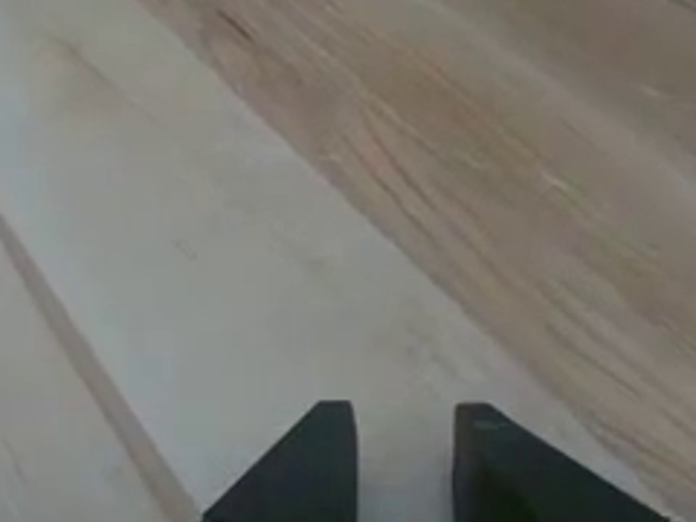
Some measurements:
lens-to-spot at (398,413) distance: 11.9cm
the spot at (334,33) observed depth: 17.1cm
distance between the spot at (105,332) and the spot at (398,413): 4.2cm
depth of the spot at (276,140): 15.3cm
